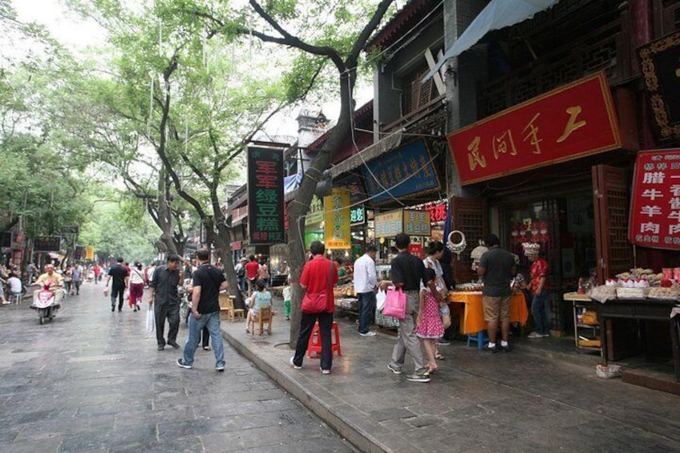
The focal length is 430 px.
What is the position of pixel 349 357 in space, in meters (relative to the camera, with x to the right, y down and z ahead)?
(0.15, 2.17, 7.10)

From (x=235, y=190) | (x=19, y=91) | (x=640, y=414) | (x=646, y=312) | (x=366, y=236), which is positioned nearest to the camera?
(x=640, y=414)

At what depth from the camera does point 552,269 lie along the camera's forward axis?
324 inches

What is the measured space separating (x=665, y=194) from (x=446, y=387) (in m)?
3.85

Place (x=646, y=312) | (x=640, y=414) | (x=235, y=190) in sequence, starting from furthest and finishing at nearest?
(x=235, y=190) > (x=646, y=312) > (x=640, y=414)

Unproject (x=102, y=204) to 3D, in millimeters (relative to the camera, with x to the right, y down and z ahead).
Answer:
(-33153, -3019, 59562)

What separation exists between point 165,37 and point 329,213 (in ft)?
19.9

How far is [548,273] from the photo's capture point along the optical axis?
7832 millimetres

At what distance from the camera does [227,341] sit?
9727 mm

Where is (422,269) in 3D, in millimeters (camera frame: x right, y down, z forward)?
(1106, 582, 5746)

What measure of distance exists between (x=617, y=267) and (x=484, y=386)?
2.60 meters

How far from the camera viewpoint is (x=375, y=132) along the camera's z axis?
1195 cm

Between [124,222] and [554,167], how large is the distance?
2880 cm

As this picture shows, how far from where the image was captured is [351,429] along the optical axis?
160 inches

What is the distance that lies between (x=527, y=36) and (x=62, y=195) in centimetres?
2214

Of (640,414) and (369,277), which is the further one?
(369,277)

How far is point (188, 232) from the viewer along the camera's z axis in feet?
146

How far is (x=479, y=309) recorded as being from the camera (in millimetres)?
7438

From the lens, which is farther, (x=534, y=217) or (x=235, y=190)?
(x=235, y=190)

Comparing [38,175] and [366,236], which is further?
[38,175]

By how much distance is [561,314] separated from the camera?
8008 millimetres

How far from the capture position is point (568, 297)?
673 centimetres

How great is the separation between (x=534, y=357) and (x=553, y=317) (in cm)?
178
